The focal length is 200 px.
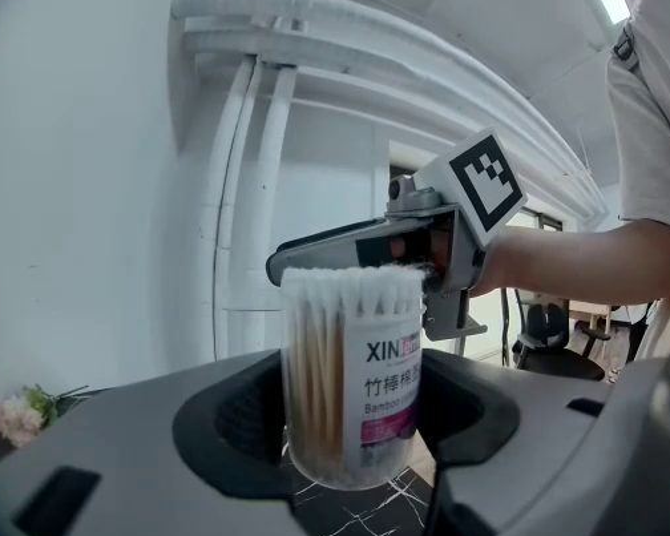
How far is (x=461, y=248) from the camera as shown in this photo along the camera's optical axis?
0.115 meters

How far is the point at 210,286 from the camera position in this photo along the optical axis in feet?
2.282

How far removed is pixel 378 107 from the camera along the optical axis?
1064 mm

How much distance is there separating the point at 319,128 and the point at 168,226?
3.125 feet

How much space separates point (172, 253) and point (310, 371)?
43.21 inches

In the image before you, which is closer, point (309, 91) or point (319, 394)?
point (319, 394)

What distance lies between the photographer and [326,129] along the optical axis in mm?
997

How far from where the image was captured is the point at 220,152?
66.5 centimetres

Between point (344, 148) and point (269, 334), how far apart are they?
42.68 inches

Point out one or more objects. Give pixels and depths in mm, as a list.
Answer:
- cotton swab container (354, 381): 59 mm

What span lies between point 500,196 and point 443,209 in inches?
1.86

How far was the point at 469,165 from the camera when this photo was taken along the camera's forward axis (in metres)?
0.107

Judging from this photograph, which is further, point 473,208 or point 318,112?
point 318,112

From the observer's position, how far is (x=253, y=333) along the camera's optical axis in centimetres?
73.4

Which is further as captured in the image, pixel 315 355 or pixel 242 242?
pixel 242 242

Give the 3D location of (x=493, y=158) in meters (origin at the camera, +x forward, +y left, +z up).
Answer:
(0.107, -0.113, 0.077)

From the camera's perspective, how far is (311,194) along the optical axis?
0.999 metres

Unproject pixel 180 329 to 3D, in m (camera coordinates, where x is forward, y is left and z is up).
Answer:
(0.856, 0.765, -0.311)
